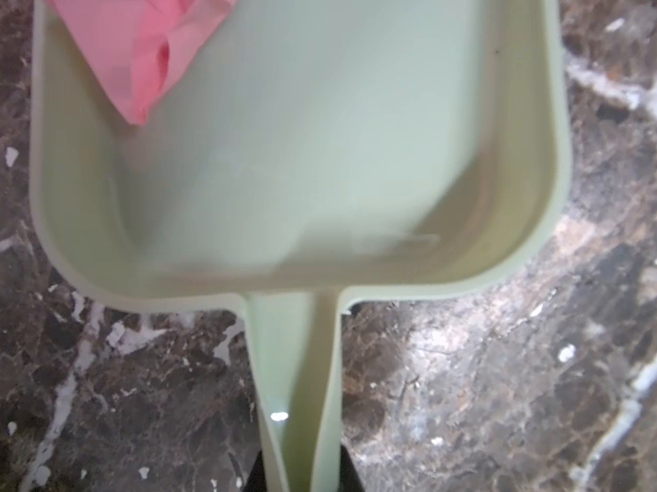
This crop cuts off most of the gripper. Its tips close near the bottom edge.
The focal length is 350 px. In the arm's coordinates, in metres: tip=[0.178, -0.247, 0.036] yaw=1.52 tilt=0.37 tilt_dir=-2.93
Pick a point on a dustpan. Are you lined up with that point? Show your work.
Dustpan: pixel (346, 165)
Going straight down, the gripper lands at: (300, 467)
Offset right in the image ≈ 0.012 m
Offset up in the image ≈ 0.077 m
Image right, in the arm's axes = (cos(yaw), sin(yaw)) = (cos(1.52), sin(1.52)) = (0.051, 0.999)
Image up, in the arm's axes = (-sin(yaw), cos(yaw)) = (-0.999, 0.051)
Move = offset right × image right + offset up × image up = 0.012 × (0.051, 0.999) + 0.077 × (-0.999, 0.051) = (-0.076, 0.016) m
Target = tip + move = (0.178, -0.247) + (-0.076, 0.016) = (0.102, -0.231) m
Distance to move = √((-0.076)² + 0.016²) = 0.078 m
Lined up (within 0.02 m)? 0.078 ≥ 0.02, so no
